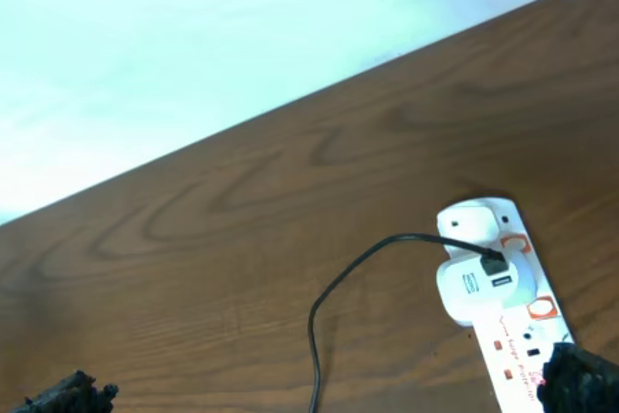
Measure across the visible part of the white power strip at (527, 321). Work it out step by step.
Actual size ~ 6.6 cm
Edges: (480, 342), (559, 308)
Apparent size = sqrt((559 - 480)**2 + (342 - 308)**2) = 86 px
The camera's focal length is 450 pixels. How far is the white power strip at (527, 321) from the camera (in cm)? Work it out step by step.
Depth = focal length * actual size / apparent size = 450 * 6.6 / 86 = 34.5 cm
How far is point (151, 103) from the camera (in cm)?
51.4
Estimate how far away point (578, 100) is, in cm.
40.8
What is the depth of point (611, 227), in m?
0.363
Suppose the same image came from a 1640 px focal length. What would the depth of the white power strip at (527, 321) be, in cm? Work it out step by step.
Depth = focal length * actual size / apparent size = 1640 * 6.6 / 86 = 125.9 cm
